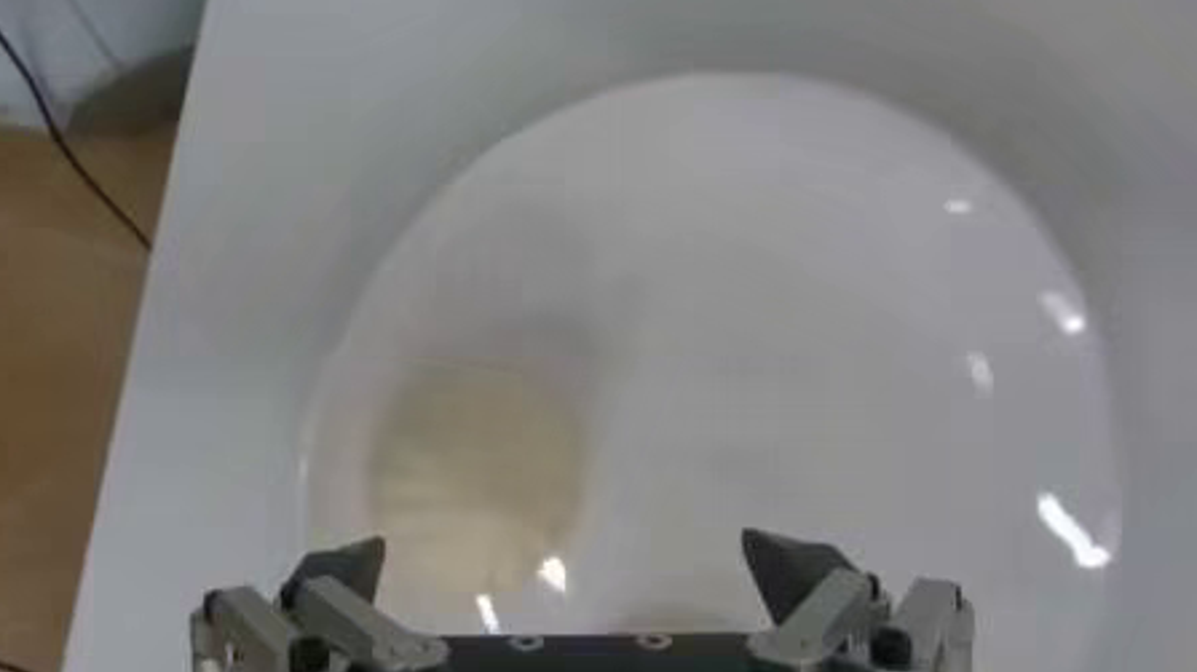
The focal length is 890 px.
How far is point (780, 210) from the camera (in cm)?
32.6
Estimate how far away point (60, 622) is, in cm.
105.7
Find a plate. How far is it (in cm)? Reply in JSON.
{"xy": [791, 298], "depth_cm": 33.4}
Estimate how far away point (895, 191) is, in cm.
32.5
